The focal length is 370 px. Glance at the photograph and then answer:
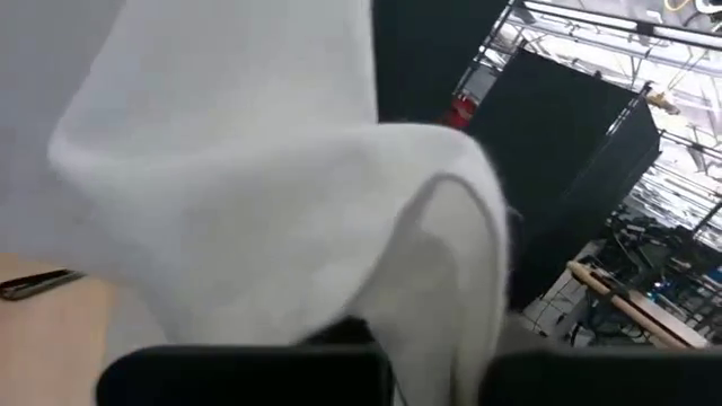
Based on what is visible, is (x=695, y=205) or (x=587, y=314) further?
(x=695, y=205)

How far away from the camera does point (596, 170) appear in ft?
7.848

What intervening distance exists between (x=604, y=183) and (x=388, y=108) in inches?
77.76

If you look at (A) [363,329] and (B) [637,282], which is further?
(B) [637,282]

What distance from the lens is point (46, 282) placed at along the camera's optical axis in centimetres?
32.7

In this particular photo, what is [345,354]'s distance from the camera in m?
0.034

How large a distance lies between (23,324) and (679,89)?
12.931 ft

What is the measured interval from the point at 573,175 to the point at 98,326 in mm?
2533

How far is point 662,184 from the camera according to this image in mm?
3002

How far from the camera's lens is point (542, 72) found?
7.776ft

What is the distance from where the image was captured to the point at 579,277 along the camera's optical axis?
6.394ft

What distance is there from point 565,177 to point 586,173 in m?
0.148

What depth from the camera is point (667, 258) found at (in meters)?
2.346

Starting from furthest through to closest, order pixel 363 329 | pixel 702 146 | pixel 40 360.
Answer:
pixel 702 146 → pixel 40 360 → pixel 363 329

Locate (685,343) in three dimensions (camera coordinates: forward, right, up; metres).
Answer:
(1.661, 1.487, -0.637)

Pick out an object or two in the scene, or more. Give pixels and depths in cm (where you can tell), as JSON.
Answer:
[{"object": "dark utensil", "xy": [33, 285], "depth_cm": 31.8}, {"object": "cloth", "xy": [337, 226]}]

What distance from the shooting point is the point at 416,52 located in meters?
1.356

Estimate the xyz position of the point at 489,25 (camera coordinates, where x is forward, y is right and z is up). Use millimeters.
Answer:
(1406, 495, 695)
